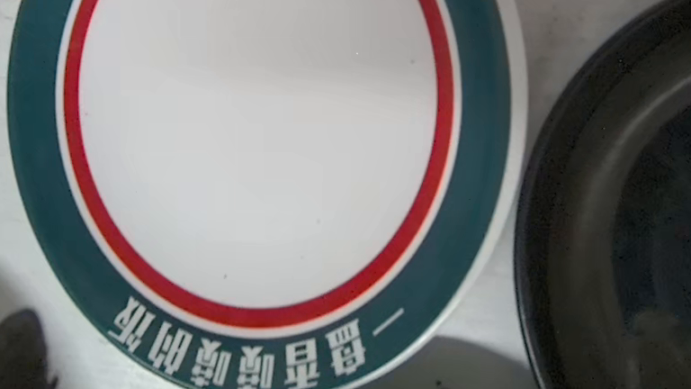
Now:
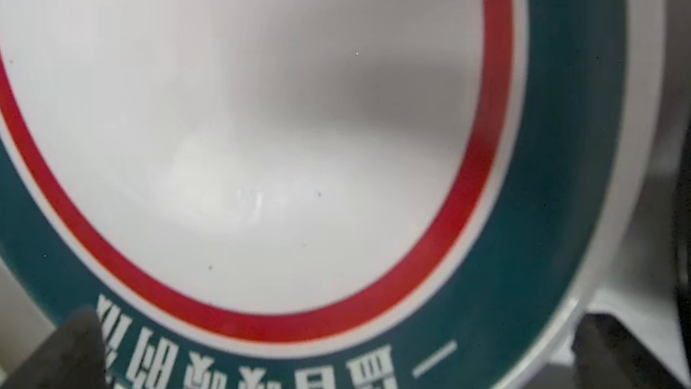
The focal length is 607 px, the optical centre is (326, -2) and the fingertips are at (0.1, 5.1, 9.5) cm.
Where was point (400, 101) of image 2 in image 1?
[379, 164]
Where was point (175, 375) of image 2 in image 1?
[189, 355]
